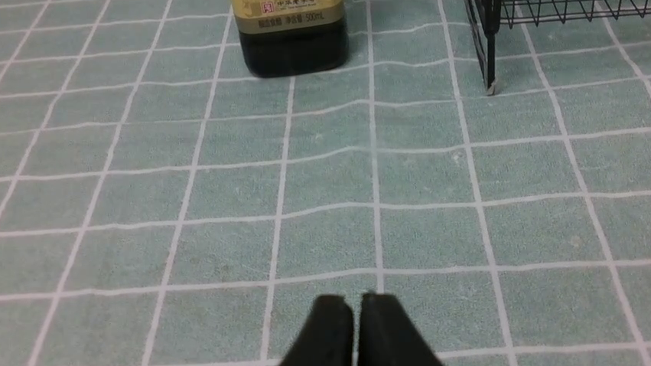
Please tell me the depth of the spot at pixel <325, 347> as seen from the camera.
9.5 cm.
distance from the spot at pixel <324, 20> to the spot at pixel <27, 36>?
22.7 cm.
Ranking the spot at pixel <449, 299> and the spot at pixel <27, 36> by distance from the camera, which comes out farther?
The spot at pixel <27, 36>.
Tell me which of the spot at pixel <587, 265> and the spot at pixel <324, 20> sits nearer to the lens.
The spot at pixel <587, 265>.
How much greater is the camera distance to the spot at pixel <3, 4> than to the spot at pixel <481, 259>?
23.8 cm.
